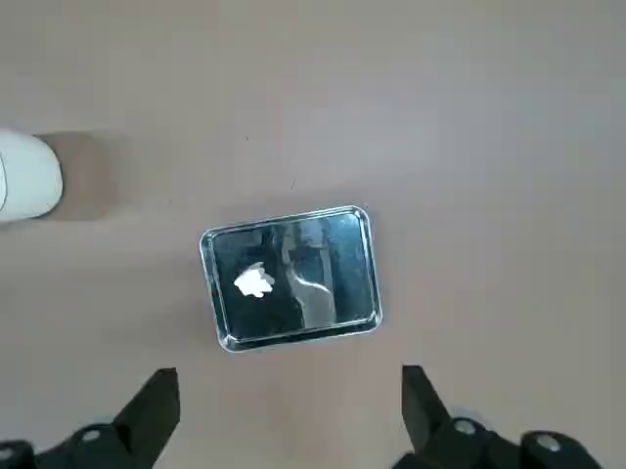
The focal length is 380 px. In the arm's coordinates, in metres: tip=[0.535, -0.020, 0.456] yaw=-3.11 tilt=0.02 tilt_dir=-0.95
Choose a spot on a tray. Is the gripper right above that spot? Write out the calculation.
Tray: at (291, 277)
Where the gripper would land: (312, 242)
Gap right in the picture ≈ -0.033 m
Gap up in the picture ≈ -0.055 m
Picture right, in the arm's axes = (cos(yaw), sin(yaw)) = (cos(-3.11), sin(-3.11)) = (-1.000, -0.032)
Picture up, in the arm's axes = (-sin(yaw), cos(yaw)) = (0.032, -1.000)
Move = gap right × picture right + gap up × picture up = -0.033 × (-1.000, -0.032) + (-0.055) × (0.032, -1.000) = (0.031, 0.056) m
New position = tip + move = (0.535, -0.020) + (0.031, 0.056) = (0.566, 0.036) m
Length of the move = √(0.031² + 0.056²) = 0.064 m
Lined up (within 0.02 m)? 0.064 ≥ 0.02, so no
